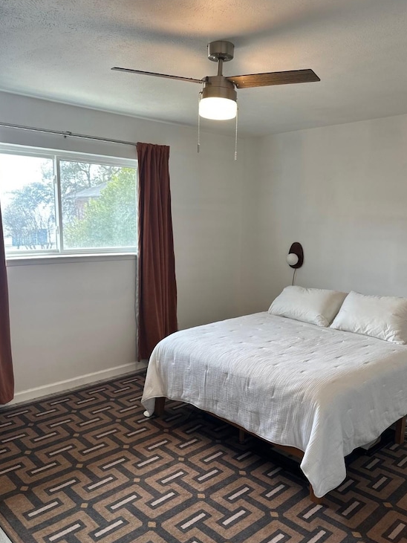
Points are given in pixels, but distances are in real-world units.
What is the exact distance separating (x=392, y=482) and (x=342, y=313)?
140 centimetres

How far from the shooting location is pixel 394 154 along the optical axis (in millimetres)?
3807

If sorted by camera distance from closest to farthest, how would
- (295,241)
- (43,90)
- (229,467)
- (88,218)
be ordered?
1. (229,467)
2. (43,90)
3. (88,218)
4. (295,241)

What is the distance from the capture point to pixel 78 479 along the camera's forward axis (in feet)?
8.07

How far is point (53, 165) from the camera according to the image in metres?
3.65

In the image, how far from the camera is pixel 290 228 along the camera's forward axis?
15.3 feet

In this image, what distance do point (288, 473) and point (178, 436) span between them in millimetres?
819

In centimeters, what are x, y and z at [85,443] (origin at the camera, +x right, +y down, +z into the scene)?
(-79, 116, 287)

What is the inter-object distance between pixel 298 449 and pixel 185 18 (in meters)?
2.21

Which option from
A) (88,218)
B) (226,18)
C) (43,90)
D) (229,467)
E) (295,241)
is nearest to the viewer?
(226,18)

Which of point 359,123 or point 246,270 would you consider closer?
point 359,123

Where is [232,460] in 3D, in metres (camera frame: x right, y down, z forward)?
(0.18, 1.19, 2.64)

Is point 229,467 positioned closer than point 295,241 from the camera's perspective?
Yes

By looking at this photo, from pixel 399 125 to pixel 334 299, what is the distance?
1625 mm

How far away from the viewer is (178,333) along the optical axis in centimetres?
329

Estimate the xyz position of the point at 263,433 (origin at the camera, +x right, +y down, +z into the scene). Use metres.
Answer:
(0.35, 0.94, 2.46)

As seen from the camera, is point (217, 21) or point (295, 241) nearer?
point (217, 21)

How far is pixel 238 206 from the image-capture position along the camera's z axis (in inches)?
200

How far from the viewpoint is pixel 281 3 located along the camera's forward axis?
184 centimetres

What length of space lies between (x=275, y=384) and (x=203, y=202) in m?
2.68

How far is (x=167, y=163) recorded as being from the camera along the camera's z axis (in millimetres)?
4193

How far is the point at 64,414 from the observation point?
330cm

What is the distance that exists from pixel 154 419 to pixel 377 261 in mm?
2449
